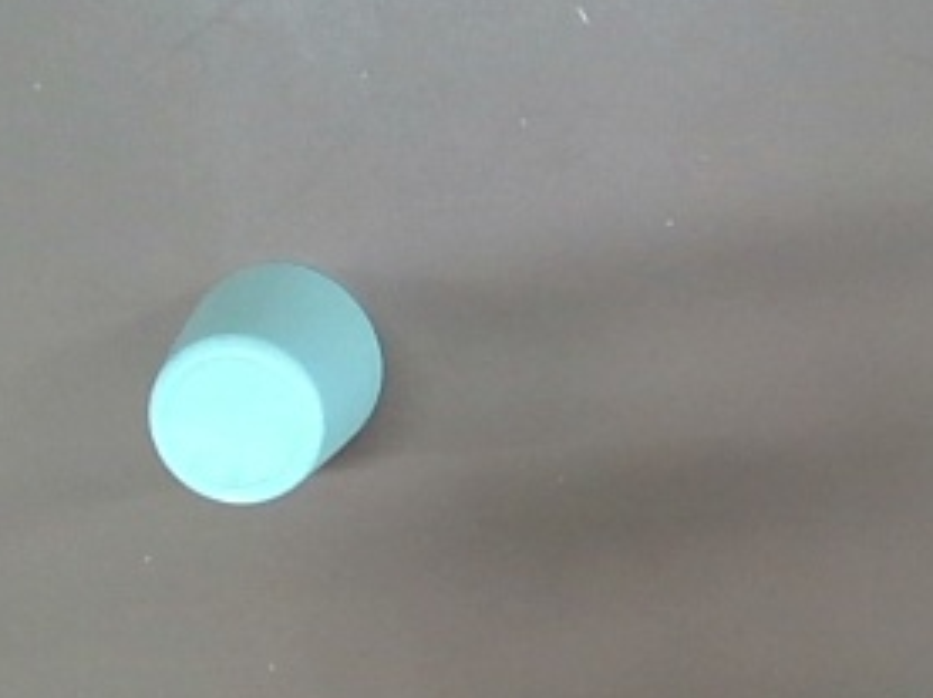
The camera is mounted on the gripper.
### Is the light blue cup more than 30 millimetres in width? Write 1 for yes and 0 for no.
1

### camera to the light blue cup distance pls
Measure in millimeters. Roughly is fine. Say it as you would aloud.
four hundred twelve millimetres

